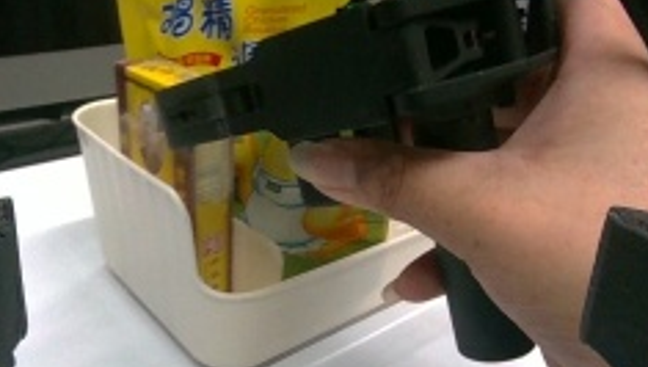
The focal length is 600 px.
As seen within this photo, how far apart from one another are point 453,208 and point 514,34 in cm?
4.4

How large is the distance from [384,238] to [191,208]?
0.313 feet

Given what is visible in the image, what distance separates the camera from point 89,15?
1842 millimetres

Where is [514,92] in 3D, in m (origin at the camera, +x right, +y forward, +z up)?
(0.053, 0.180, 0.026)

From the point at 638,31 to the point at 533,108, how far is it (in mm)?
33

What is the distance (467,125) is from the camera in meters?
0.169

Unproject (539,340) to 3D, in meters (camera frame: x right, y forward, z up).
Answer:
(0.054, 0.158, -0.040)

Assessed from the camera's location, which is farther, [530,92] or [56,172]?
[56,172]

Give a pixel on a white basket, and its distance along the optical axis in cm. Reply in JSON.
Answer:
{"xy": [147, 222], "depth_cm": 25.5}

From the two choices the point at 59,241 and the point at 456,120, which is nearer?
the point at 456,120

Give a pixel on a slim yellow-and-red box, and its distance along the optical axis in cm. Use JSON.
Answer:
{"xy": [194, 172], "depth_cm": 23.8}

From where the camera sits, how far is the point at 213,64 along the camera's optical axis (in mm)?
284

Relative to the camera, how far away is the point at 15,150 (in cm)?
193.5

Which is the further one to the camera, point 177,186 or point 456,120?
point 177,186

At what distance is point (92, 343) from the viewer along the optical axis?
0.893 feet

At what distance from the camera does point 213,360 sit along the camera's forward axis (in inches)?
10.14

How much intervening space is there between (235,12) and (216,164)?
75 millimetres

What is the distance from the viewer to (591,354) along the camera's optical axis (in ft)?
0.490

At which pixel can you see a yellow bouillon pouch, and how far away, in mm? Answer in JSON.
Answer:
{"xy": [244, 1], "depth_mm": 269}

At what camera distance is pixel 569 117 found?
0.158 metres
